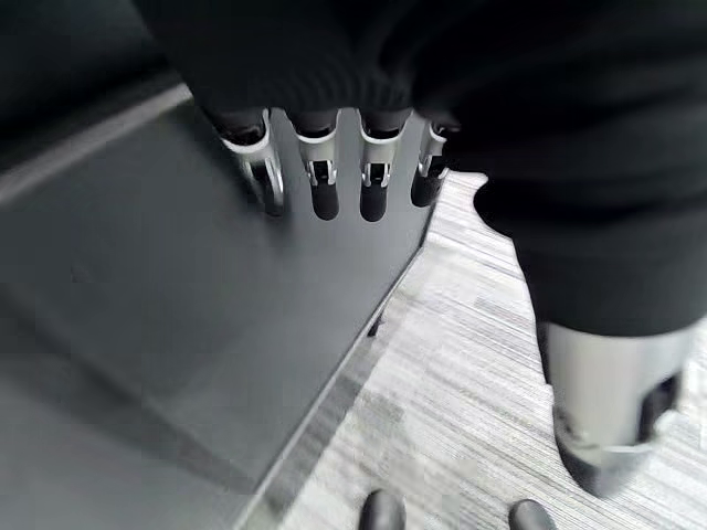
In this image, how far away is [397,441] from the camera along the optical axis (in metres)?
0.590

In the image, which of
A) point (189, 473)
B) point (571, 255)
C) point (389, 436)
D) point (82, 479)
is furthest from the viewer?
point (389, 436)

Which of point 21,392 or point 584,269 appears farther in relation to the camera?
point 21,392

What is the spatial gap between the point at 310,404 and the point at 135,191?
293mm

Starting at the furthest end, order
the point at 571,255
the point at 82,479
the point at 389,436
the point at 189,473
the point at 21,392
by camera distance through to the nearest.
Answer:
1. the point at 389,436
2. the point at 189,473
3. the point at 82,479
4. the point at 21,392
5. the point at 571,255

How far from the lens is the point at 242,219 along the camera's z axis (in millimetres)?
136

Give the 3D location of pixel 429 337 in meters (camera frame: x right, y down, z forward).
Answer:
(0.142, 0.111, 0.719)

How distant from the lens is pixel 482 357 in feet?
2.287

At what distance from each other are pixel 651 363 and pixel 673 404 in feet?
0.060

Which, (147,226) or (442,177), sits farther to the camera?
(442,177)

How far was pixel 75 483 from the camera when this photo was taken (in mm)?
118

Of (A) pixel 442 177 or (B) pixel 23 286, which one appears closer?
(B) pixel 23 286

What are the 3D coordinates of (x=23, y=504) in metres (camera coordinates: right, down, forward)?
(-0.103, 0.067, 0.103)

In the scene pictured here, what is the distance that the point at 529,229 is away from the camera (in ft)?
0.201

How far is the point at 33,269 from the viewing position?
8.0 cm

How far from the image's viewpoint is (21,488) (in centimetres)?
10.1

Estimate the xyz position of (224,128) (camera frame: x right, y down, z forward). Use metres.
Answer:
(-0.035, -0.040, 0.089)

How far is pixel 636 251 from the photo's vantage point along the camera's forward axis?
0.054m

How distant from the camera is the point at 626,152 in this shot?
0.152 feet

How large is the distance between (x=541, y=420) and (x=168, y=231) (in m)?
0.696

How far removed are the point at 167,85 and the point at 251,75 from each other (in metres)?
0.042

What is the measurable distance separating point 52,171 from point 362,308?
0.299 metres

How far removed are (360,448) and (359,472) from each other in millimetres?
34
